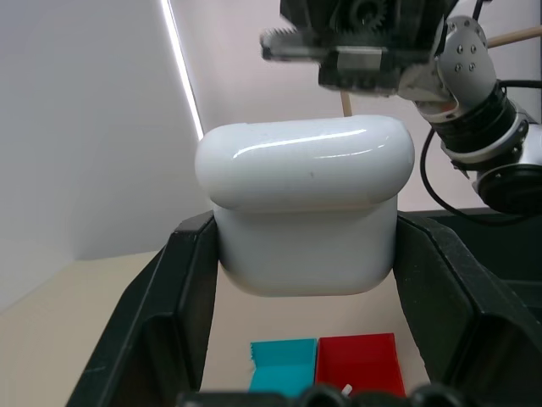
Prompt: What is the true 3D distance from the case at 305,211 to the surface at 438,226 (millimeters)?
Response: 32 mm

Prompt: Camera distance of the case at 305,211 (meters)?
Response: 0.083 m

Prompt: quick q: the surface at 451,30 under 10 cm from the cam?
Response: no

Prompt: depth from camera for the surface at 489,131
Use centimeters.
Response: 26.7 cm

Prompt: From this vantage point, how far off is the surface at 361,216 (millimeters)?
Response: 84 mm

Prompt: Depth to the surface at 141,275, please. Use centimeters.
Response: 6.8 cm

